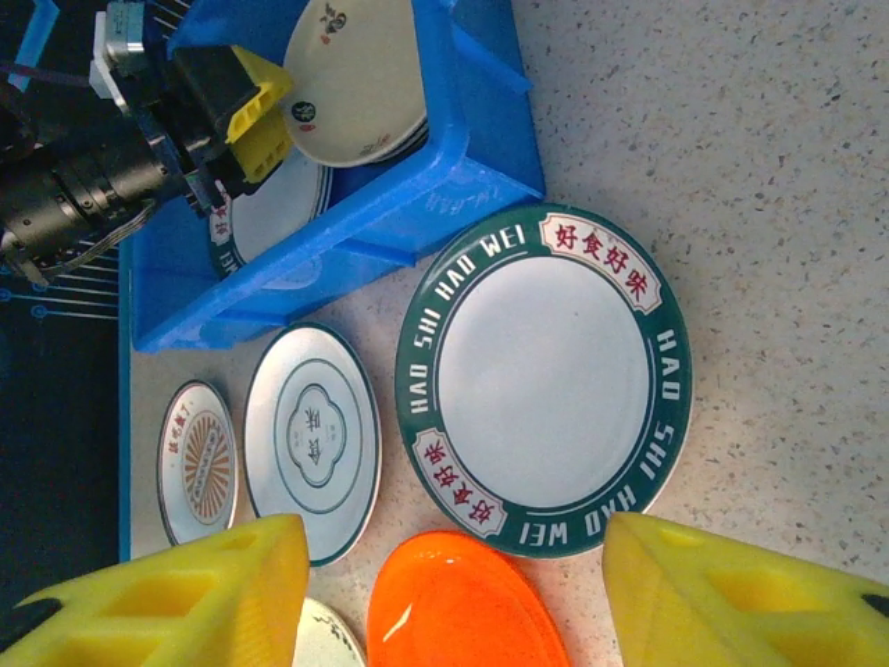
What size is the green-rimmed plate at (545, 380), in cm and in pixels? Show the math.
Physical size ≈ 17.5 cm
Edges: (543, 204), (543, 557)
Size in the image = 557 - 204 = 353 px
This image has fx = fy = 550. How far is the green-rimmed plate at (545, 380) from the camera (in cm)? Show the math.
Distance from the camera = focal length · physical size / size in the image = 550 · 17.5 / 353 = 27.3 cm
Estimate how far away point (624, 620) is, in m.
0.084
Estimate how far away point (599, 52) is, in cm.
28.1
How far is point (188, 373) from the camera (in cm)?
60.2
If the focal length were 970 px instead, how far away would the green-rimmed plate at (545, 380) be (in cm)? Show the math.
Distance from the camera = focal length · physical size / size in the image = 970 · 17.5 / 353 = 48.1 cm
